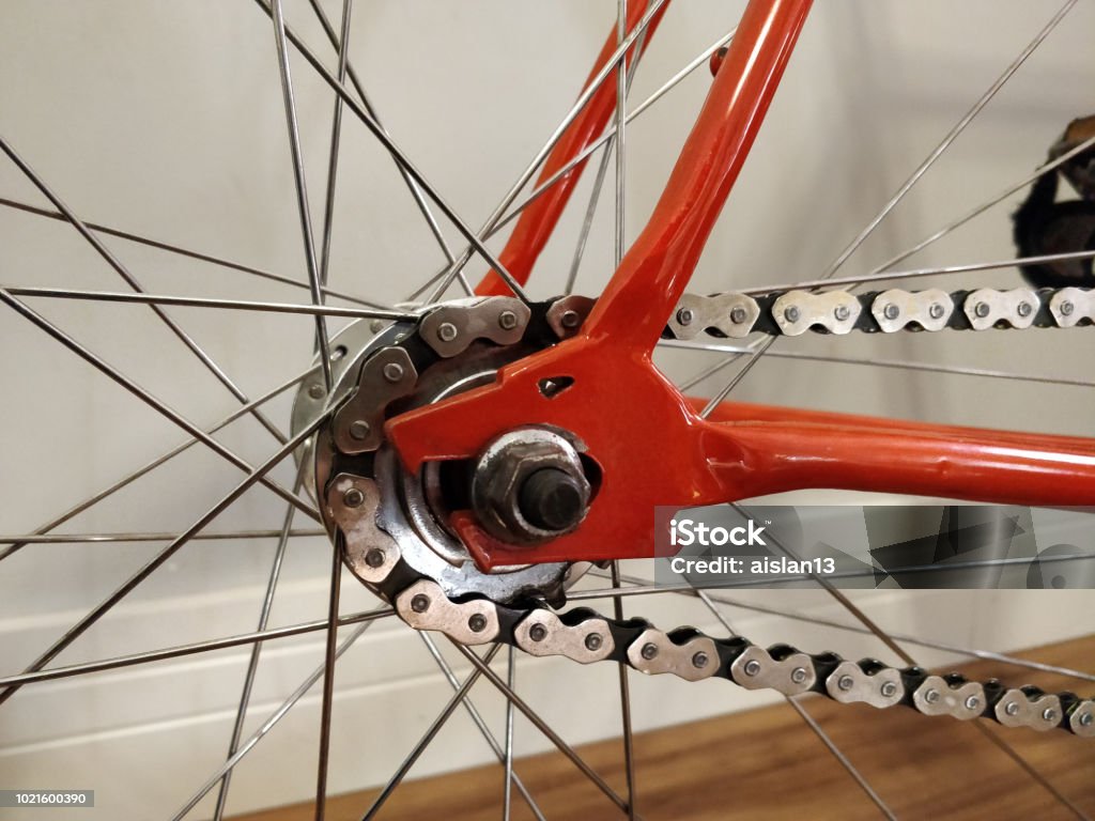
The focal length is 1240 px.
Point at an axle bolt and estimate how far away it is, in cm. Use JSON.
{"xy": [552, 499], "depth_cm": 23.1}
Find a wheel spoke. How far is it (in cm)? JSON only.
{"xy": [214, 303], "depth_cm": 23.3}
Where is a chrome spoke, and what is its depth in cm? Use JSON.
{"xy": [586, 151], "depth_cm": 31.5}
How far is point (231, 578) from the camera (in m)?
0.380
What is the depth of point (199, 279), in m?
0.365
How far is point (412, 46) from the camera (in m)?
0.378
